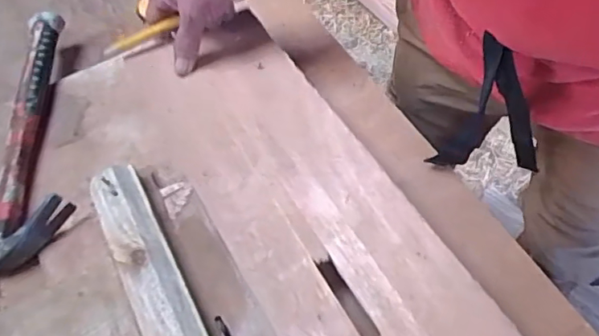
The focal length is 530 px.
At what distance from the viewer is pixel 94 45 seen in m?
0.709

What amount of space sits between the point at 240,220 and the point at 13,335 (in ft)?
0.680

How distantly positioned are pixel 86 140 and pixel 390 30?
1118 millimetres

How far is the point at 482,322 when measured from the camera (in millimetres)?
379

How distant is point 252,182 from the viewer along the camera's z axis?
47.1cm

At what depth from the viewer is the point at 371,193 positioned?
451 millimetres

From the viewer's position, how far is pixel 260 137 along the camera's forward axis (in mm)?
494

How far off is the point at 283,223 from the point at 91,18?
1.541 ft

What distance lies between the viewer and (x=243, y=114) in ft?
1.675

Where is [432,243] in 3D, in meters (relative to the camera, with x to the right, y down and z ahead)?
(0.107, 0.061, 0.418)

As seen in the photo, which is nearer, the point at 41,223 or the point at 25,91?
the point at 41,223

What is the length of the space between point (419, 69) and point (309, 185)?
24.6cm

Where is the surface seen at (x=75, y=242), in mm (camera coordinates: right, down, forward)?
(-208, 69, 520)

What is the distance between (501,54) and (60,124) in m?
0.469

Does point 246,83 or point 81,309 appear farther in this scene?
point 246,83

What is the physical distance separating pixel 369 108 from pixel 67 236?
0.325 metres

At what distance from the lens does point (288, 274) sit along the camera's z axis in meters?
0.418

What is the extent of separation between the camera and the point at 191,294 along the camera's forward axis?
46.3cm

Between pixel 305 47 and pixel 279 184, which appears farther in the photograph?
pixel 305 47

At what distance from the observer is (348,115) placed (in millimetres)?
562

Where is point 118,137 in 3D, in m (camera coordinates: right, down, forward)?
(-0.193, -0.033, 0.589)

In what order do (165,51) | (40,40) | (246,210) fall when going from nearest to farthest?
(246,210), (165,51), (40,40)

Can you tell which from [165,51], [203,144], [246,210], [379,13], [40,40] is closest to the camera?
[246,210]
